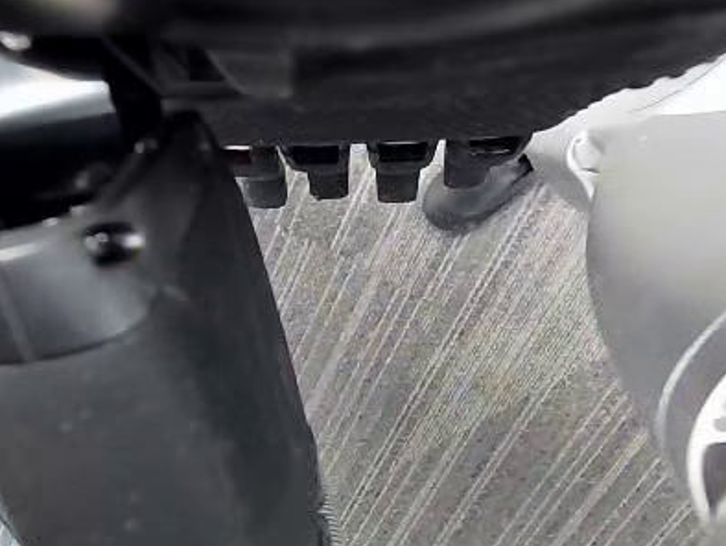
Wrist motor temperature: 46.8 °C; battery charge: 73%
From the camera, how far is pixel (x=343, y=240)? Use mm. 632 millimeters
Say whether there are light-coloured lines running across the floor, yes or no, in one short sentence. Yes, light-coloured lines run diagonally across the floor.
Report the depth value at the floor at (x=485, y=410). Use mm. 644 millimeters
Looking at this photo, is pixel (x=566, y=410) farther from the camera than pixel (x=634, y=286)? yes
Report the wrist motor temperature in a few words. 46.8 °C
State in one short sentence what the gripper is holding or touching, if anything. The gripper doesn't appear to be holding anything that can be made out.
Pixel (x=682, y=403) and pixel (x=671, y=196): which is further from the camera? pixel (x=671, y=196)
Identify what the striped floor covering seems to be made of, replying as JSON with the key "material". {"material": "carpet"}
